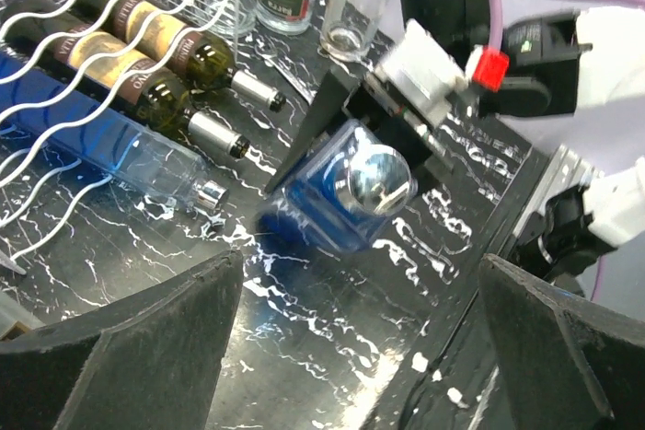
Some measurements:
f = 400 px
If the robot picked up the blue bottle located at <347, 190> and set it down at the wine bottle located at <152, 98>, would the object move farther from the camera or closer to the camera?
Farther
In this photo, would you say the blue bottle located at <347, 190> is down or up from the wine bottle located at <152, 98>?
Down
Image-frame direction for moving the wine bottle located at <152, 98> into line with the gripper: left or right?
Right
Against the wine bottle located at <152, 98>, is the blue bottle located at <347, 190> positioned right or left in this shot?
Right
